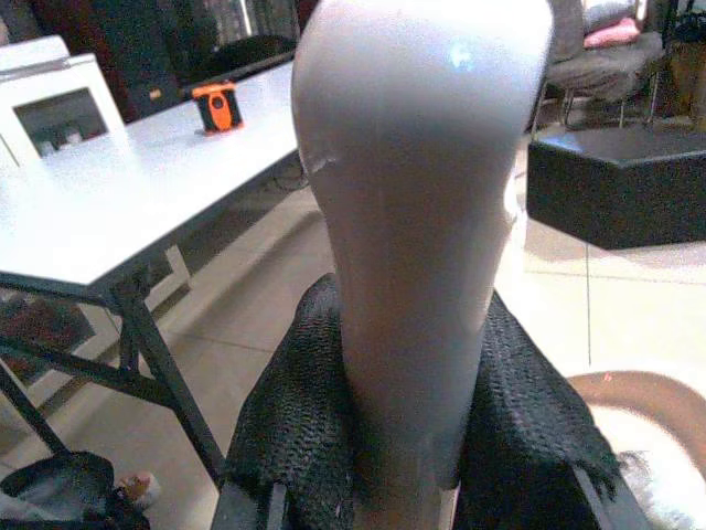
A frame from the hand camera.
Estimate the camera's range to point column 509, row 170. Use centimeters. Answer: Somewhere near 6.4 cm.
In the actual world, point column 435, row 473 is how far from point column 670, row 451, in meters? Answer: approx 0.572 m
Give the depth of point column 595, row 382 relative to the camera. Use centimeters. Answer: Looks like 52.3 cm.
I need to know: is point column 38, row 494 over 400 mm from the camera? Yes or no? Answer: yes
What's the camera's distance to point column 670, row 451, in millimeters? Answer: Maybe 496 mm.
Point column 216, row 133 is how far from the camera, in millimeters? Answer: The camera is 855 mm from point column 216, row 133.
